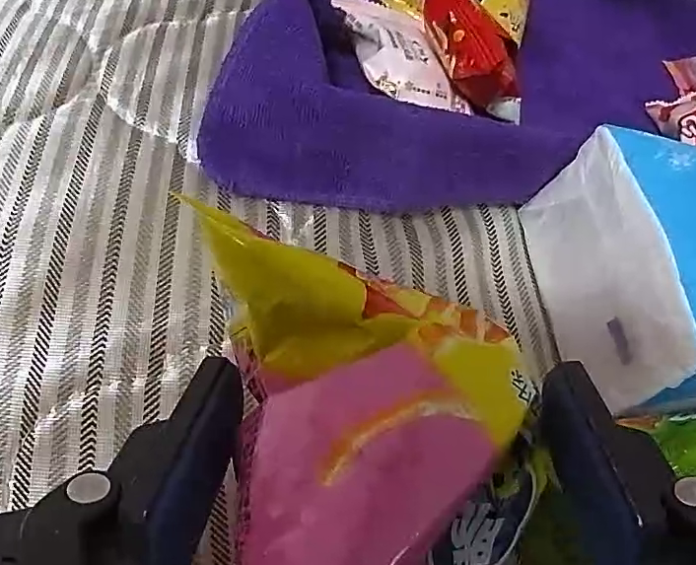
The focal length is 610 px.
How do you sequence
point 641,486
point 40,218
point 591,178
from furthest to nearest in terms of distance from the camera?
1. point 591,178
2. point 40,218
3. point 641,486

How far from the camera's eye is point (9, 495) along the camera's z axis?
0.122m

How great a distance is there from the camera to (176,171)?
0.187 m

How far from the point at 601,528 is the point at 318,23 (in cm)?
18.3

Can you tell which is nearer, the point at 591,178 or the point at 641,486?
the point at 641,486

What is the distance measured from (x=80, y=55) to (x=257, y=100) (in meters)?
0.084

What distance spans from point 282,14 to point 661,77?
10.53 inches

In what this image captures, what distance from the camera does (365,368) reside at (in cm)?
11.1

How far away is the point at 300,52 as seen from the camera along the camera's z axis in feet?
0.573

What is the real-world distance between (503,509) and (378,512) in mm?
30

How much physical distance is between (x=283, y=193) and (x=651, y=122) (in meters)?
0.217

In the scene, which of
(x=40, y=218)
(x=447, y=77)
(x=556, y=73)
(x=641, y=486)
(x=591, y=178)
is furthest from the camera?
(x=556, y=73)

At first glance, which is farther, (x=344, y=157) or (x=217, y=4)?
(x=217, y=4)

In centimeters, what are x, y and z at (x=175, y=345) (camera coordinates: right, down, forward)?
(-4.6, 1.7, 15.7)

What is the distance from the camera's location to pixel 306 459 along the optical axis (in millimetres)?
98

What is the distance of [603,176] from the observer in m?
0.176

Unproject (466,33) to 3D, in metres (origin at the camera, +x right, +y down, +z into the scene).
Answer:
(0.041, -0.086, 0.194)

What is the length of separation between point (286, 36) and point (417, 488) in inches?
5.49

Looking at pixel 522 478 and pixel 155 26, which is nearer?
pixel 522 478

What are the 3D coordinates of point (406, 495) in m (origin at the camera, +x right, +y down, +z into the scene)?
(0.009, 0.035, 0.094)

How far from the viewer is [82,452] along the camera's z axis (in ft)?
0.441

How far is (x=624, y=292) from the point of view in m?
0.165

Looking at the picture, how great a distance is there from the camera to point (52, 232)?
0.527 feet
